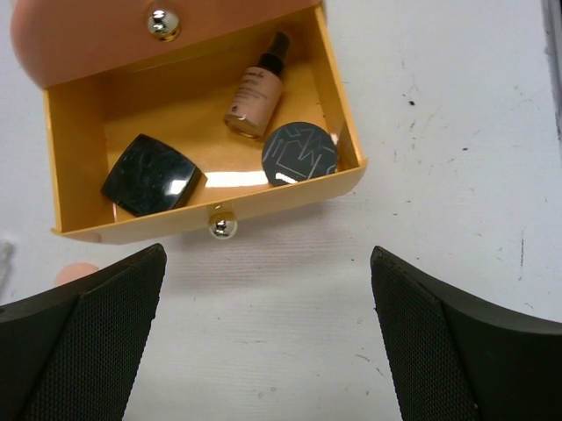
**Could you check which is nearer to the camera, the spot at pixel (417, 212) or the orange drawer at (131, 227)? Reply in plain English.**
It looks like the orange drawer at (131, 227) is nearer.

**Could you check which is nearer to the camera, the spot at pixel (58, 338) or the spot at pixel (496, 178)? Reply in plain English.**
It looks like the spot at pixel (58, 338) is nearer.

**Could you check which is nearer to the camera, the spot at pixel (212, 164) or the spot at pixel (438, 84)? Reply in plain English.**
It looks like the spot at pixel (212, 164) is nearer.

**Could you check which is nearer to the camera, the spot at pixel (156, 43) or the spot at pixel (545, 164)? Reply in plain English.**
It looks like the spot at pixel (156, 43) is nearer.

